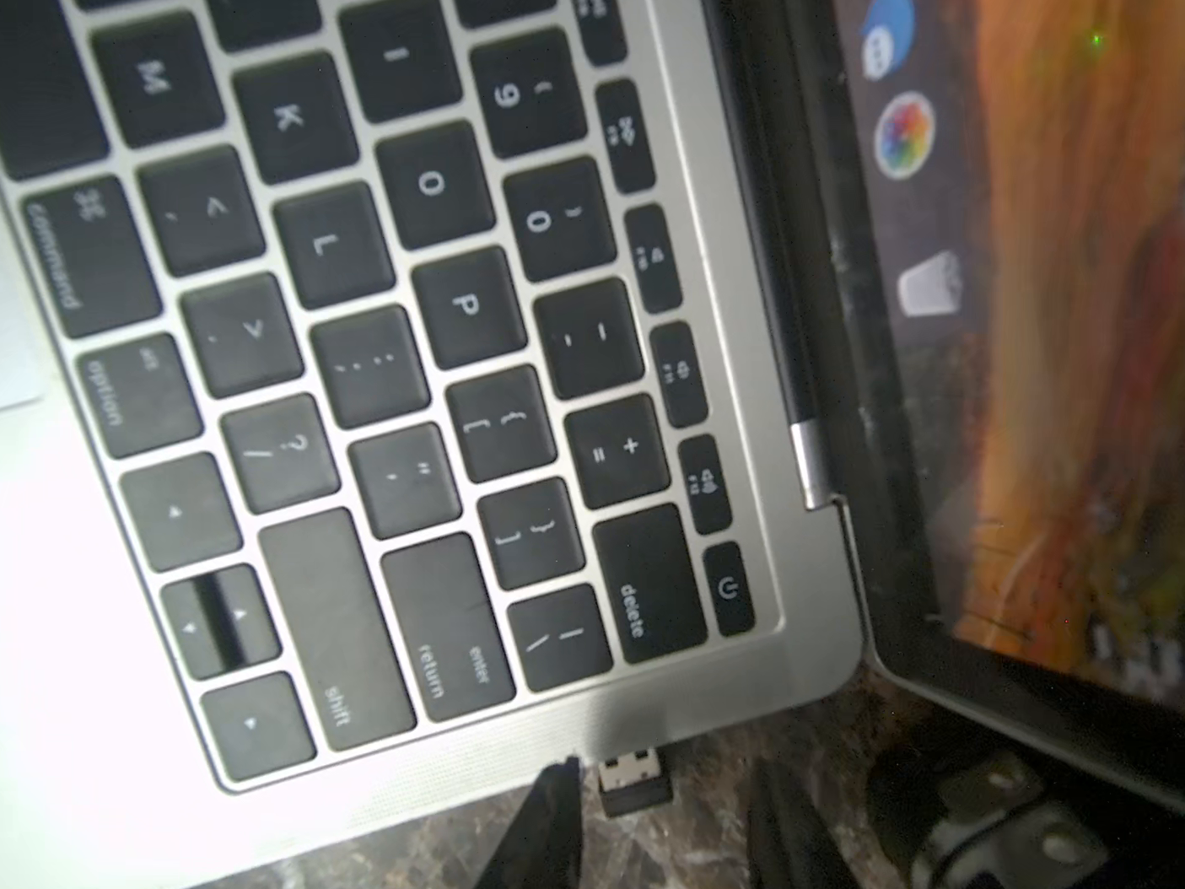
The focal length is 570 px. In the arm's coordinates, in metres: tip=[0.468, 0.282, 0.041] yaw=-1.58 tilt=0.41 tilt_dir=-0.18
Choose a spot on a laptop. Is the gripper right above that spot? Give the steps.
Laptop: pixel (432, 315)
Spot straight below the gripper: (656, 738)
Error right in the image ≈ -0.040 m
Error up in the image ≈ 0.073 m
Image right, in the arm's axes = (cos(yaw), sin(yaw)) = (cos(-1.58), sin(-1.58)) = (-0.009, -1.000)
Image up, in the arm's axes = (-sin(yaw), cos(yaw)) = (1.000, -0.009)
Move = error right * image right + error up * image up = -0.040 * (-0.009, -1.000) + 0.073 * (1.000, -0.009) = (0.073, 0.039) m
Goal = tip + move = (0.468, 0.282) + (0.073, 0.039) = (0.541, 0.321) m
Length of the move = sqrt(0.073^2 + 0.039^2) = 0.083 m
Lined up (within 0.02 m)? 0.083 >= 0.02, so no
